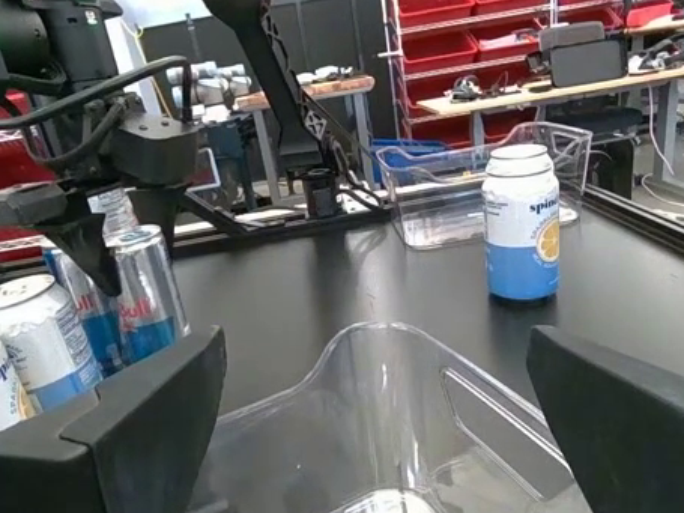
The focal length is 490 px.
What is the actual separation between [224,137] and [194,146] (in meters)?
2.978

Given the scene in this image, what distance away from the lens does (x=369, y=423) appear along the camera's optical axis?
13.50 inches

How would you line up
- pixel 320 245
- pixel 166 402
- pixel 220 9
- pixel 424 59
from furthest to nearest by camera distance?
pixel 424 59 > pixel 320 245 > pixel 220 9 > pixel 166 402

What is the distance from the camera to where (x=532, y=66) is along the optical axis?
2.595 metres

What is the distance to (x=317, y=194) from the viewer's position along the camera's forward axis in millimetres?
758

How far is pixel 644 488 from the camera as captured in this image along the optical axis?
0.241 feet

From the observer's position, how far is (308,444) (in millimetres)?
332

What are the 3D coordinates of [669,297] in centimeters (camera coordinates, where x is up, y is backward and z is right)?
(-3.6, -43.9, 29.3)

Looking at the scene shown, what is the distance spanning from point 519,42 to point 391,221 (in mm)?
2825

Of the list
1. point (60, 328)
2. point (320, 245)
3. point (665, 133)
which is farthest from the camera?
point (665, 133)

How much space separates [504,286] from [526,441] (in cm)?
17.9

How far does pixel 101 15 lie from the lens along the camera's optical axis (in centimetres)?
34.4

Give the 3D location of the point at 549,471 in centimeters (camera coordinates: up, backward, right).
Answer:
(-12.5, -28.4, 12.1)

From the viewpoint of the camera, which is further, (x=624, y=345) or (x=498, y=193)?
(x=498, y=193)

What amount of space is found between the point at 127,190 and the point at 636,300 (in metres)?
0.458

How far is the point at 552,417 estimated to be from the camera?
97 mm

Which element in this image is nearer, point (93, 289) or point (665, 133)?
point (93, 289)

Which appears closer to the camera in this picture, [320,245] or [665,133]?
[320,245]

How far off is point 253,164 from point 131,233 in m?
3.032

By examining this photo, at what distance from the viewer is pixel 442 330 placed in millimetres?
445

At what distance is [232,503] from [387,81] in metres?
3.254

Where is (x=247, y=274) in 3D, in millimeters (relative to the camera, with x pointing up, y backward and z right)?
(-24, -649, -127)

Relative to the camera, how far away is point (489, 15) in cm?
310.3
